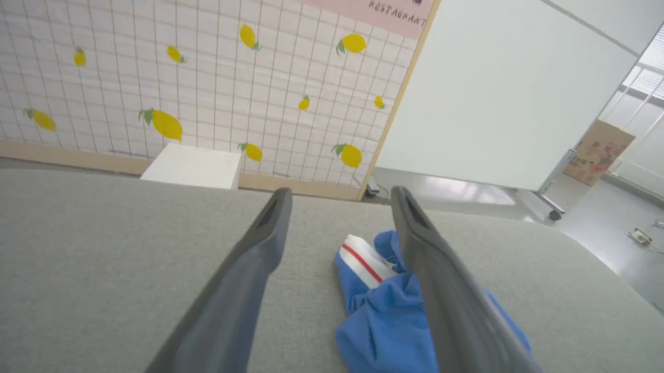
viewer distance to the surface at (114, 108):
71.2 centimeters.
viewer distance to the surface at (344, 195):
101.9 centimeters.
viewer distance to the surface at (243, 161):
87.4 centimeters.
